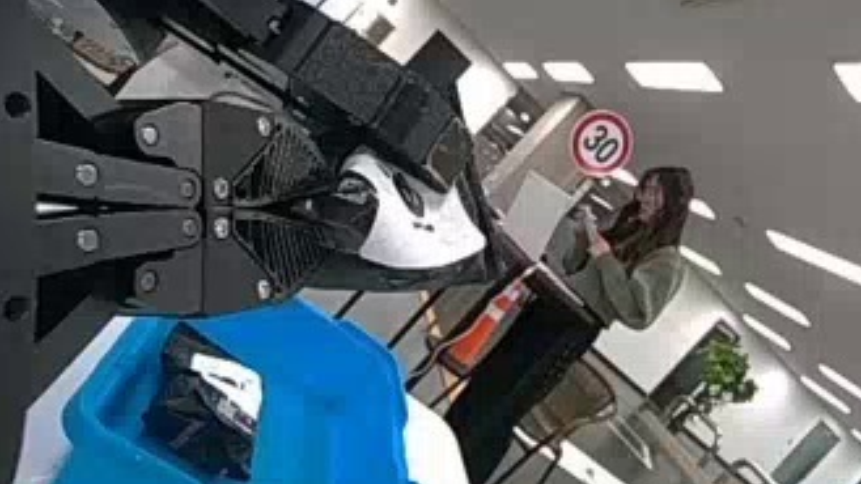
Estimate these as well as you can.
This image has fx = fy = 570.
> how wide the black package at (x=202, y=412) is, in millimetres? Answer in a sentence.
The black package at (x=202, y=412) has a width of 72 millimetres.
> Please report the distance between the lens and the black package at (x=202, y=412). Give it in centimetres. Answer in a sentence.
Relative to the camera, the black package at (x=202, y=412) sits at a depth of 38.3 centimetres.
